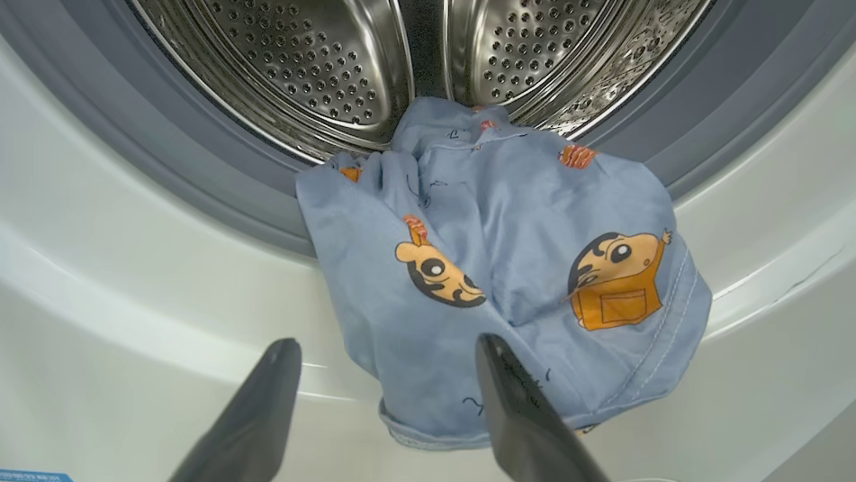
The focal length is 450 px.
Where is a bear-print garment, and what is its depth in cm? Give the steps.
Position in the image: (509, 263)
Endpoints: (341, 333), (668, 194)
Span in pixels = √((668 − 341)² + (333 − 194)²) = 355 px
Actual span ≈ 14.3 cm
Depth = focal length × actual span ÷ span in pixels = 450 × 14.3 ÷ 355 = 18.1 cm
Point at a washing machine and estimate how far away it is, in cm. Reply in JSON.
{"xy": [5, 317], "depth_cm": 18.7}
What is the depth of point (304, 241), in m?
0.192
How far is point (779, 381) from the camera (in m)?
0.249
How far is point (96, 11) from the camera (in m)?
0.151
